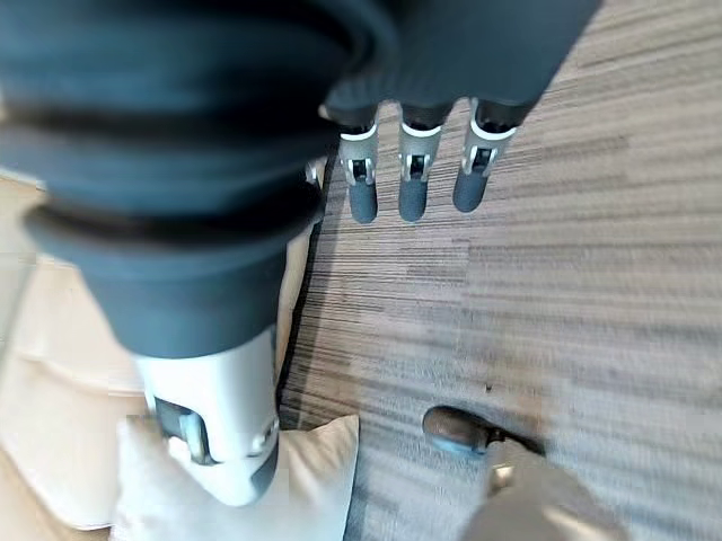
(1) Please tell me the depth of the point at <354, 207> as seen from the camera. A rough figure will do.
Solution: Close to 161 millimeters.
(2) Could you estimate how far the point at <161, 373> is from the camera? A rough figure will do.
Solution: Estimated at 83 millimeters.
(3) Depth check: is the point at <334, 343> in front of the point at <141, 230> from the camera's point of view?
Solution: No.
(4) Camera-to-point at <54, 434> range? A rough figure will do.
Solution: The camera is 535 millimeters from the point at <54, 434>.
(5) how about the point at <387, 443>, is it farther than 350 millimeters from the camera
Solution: Yes.
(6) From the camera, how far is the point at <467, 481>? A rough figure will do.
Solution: The point at <467, 481> sits about 585 millimeters away.
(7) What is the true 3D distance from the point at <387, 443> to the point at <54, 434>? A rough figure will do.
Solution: Straight line: 539 millimeters.
